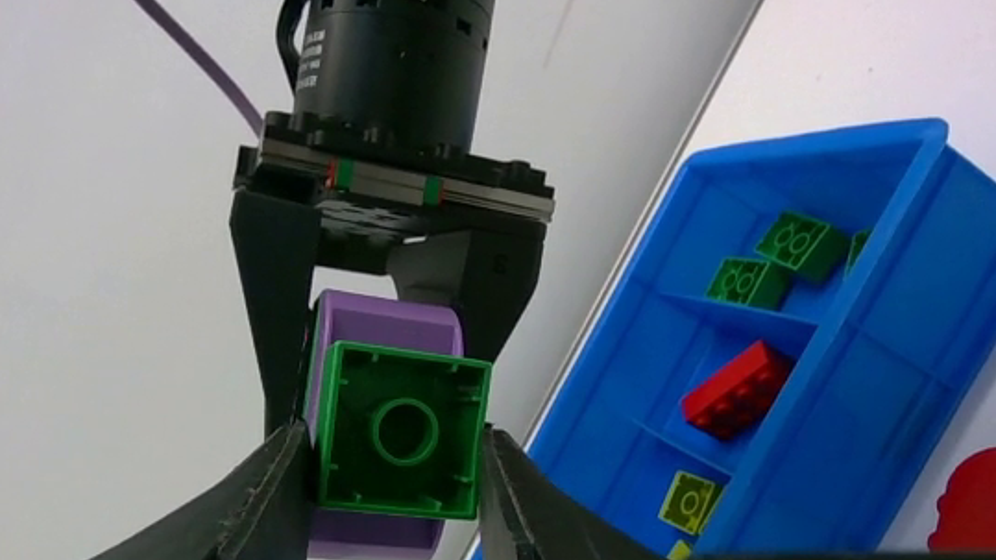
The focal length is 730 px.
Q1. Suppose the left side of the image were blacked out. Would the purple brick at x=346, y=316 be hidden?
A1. Yes

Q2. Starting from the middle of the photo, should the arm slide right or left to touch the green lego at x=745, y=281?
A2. Right

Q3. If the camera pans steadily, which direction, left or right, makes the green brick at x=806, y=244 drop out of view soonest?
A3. Left

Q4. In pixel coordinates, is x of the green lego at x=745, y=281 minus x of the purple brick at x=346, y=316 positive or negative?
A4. Positive

